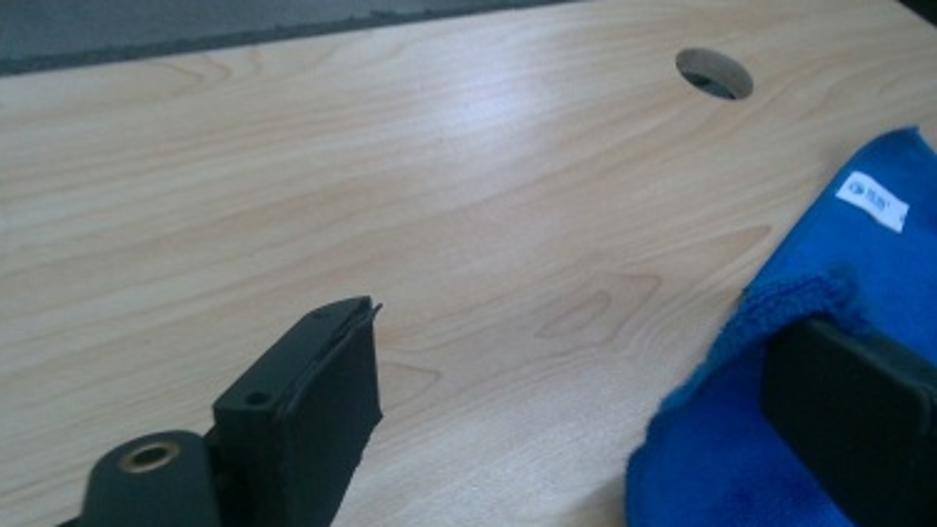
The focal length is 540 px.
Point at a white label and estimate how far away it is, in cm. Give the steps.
Position in the image: (876, 197)
Edge pixels: (845, 182), (902, 217)
Apparent size = √((902 - 845)² + (217 - 182)²) = 67 px
Real size ≈ 3.2 cm
Depth = focal length × real size / apparent size = 540 × 3.2 / 67 = 25.8 cm
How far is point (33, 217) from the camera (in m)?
0.180
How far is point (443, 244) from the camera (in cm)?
20.8
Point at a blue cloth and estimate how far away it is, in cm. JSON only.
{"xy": [881, 309], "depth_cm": 23.0}
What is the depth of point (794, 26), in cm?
37.4
